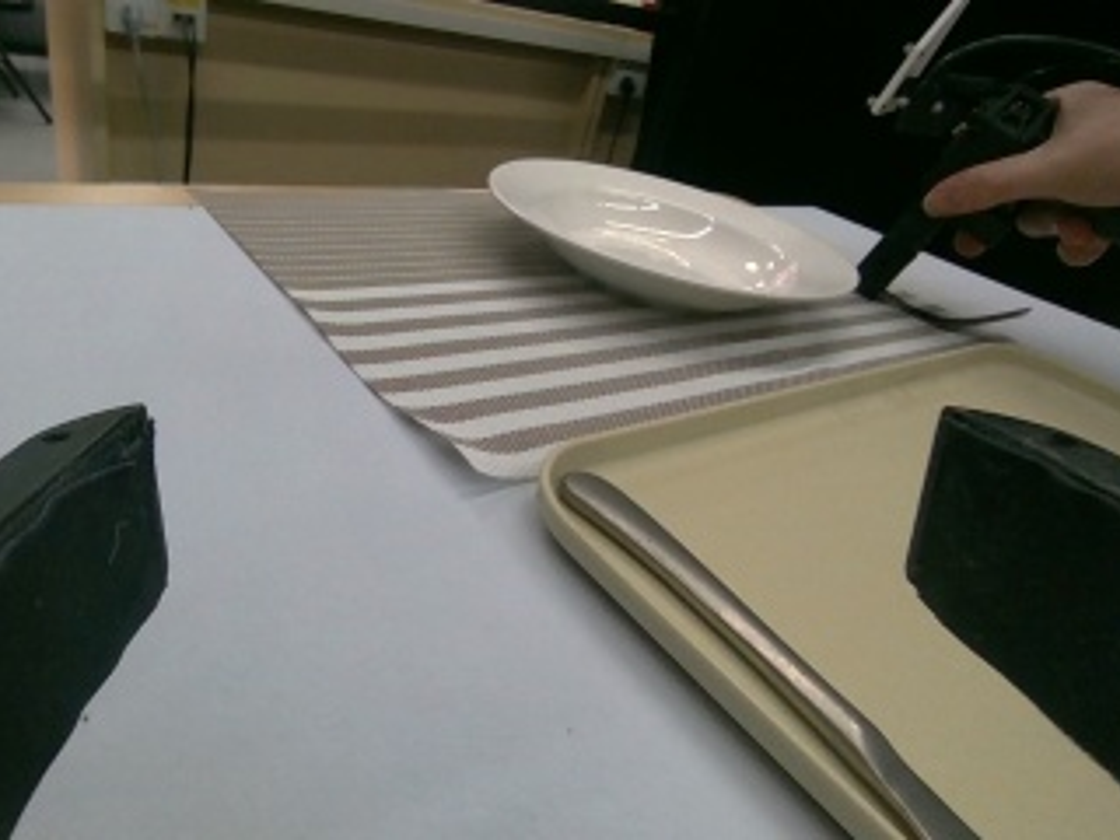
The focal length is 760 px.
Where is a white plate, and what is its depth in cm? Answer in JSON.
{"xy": [666, 239], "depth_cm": 49.7}
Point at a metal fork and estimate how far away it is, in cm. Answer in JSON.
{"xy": [967, 316], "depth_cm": 52.3}
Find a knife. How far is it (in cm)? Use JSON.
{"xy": [743, 614], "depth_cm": 20.1}
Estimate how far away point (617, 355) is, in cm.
35.0
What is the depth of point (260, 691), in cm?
16.4
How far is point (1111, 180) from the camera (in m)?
0.388
